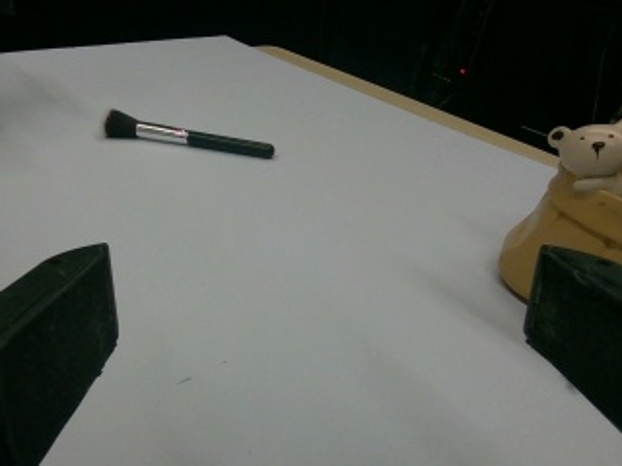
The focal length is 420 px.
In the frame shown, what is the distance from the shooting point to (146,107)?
413 millimetres

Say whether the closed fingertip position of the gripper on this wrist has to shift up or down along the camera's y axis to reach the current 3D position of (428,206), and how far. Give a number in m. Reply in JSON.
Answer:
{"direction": "up", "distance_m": 0.026}

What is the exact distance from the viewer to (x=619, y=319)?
71 millimetres

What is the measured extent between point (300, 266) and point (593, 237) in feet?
0.484

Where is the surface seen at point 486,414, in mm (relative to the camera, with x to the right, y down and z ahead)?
(76, 79, 188)

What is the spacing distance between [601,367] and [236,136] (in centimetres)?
35.0

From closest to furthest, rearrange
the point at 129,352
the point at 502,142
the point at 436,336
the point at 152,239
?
the point at 129,352
the point at 436,336
the point at 152,239
the point at 502,142

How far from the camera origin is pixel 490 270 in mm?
270

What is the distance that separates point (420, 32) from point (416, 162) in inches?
54.55

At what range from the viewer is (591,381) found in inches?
3.05

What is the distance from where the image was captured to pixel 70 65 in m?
0.485

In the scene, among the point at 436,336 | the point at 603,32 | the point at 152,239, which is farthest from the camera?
the point at 603,32

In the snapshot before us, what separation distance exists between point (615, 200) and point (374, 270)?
4.75 inches

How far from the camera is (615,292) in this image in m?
0.073

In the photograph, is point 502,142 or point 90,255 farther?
point 502,142

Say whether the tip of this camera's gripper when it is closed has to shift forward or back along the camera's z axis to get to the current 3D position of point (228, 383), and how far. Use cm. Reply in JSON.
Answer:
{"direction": "forward", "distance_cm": 7.0}

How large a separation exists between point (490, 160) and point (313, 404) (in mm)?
313

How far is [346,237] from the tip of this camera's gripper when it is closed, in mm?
169

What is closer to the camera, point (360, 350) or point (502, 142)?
point (360, 350)

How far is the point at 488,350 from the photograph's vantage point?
0.218 meters

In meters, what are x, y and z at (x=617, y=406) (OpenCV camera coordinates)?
(0.051, 0.029, 0.073)

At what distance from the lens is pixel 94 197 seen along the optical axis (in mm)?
280

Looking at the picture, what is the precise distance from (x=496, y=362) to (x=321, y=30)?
1.650 m

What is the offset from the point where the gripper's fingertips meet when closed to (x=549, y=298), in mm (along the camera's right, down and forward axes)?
(45, 6, -27)

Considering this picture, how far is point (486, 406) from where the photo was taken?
192 mm

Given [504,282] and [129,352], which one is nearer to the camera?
[129,352]

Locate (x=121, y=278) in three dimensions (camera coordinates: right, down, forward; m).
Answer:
(-0.103, 0.025, 0.223)
